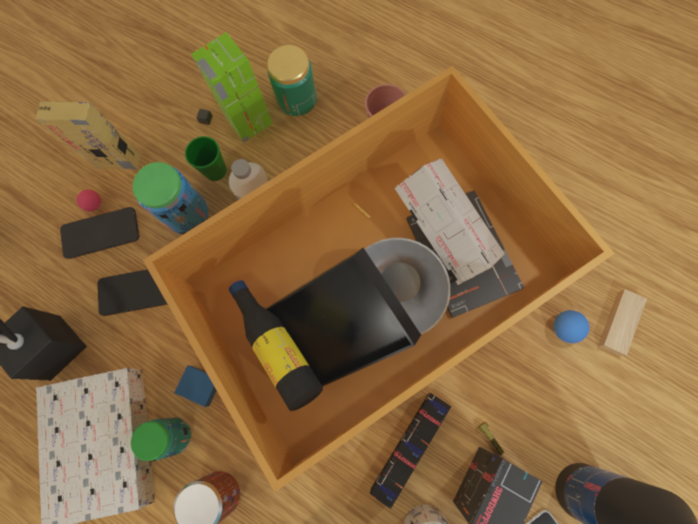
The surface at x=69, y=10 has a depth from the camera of 112.6 cm.
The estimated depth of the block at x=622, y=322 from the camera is 85.7 cm.
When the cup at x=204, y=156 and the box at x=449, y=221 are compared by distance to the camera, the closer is the box.
